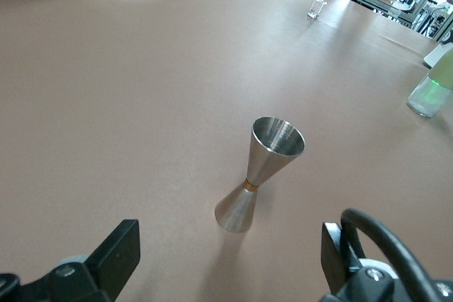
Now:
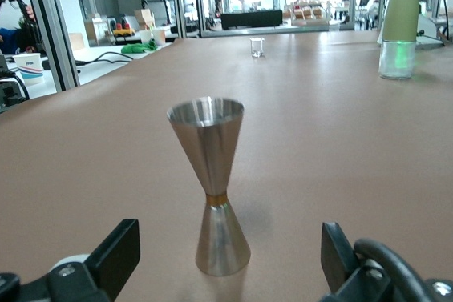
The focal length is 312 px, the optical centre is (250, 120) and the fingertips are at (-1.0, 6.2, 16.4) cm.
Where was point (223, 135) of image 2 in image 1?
[281, 162]
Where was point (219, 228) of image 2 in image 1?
[242, 203]
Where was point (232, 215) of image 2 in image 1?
[254, 198]
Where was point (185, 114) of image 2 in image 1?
[259, 133]
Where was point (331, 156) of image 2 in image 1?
[333, 168]
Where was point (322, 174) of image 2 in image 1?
[321, 180]
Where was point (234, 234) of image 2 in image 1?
[249, 210]
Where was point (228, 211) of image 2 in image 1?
[254, 197]
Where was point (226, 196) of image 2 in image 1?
[257, 187]
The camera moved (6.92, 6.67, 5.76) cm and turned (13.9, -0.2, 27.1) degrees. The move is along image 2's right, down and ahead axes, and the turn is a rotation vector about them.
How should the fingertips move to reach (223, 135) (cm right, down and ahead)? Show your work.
Match in image 1: (281, 162)
Lens distortion: small
Corrected for the turn = (281, 162) rotated by (-13.9, 0.2, -27.1) degrees = (319, 220)
Parallax in x = 319 - 223 = 96 px
Pixels from centre = 319 - 250 = 69 px
Depth = (focal length × move right - pixels from centre × move ahead) / parallax = (312 × 6.92 - 69 × 5.76) / 96 = (2159.04 - 397.44) / 96 = 1761.6 / 96 = 18.3 cm
Right of the camera = (x - centre x) × depth / focal length = (223 - 250) × 18.3 / 312 = -1.6 cm
Down from the camera = (y - centre y) × depth / focal length = (135 - 120) × 18.3 / 312 = 0.9 cm
Offset = (right, down, depth) - fingertips = (-1.6, 0.9, 18.3) - (-1.0, 6.2, 16.4) = (-0.6, -5.3, 1.9) cm
Between the fingers? no
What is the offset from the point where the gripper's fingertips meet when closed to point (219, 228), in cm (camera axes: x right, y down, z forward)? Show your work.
Match in image 1: (242, 203)
Lens distortion: small
Corrected for the turn = (242, 203) rotated by (-13.9, 0.2, -27.1) degrees = (304, 282)
Parallax in x = 304 - 219 = 85 px
Pixels from centre = 304 - 250 = 54 px
Depth = (focal length × move right - pixels from centre × move ahead) / parallax = (312 × 6.92 - 54 × 5.76) / 85 = (2159.04 - 311.04) / 85 = 1848 / 85 = 21.7 cm
Right of the camera = (x - centre x) × depth / focal length = (219 - 250) × 21.7 / 312 = -2.2 cm
Down from the camera = (y - centre y) × depth / focal length = (228 - 120) × 21.7 / 312 = 7.5 cm
Offset = (right, down, depth) - fingertips = (-2.2, 7.5, 21.7) - (-1.0, 6.2, 16.4) = (-1.2, 1.3, 5.3) cm
Between the fingers? no
